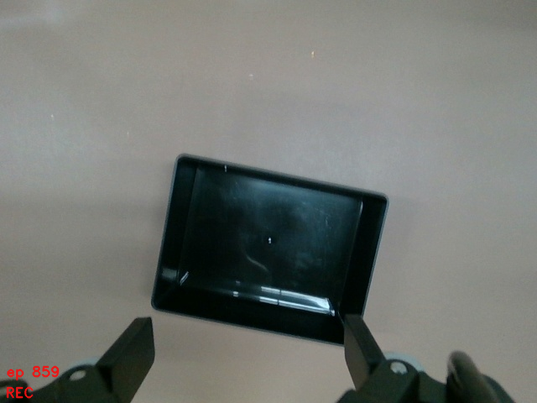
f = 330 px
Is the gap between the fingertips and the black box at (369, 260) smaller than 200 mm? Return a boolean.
False
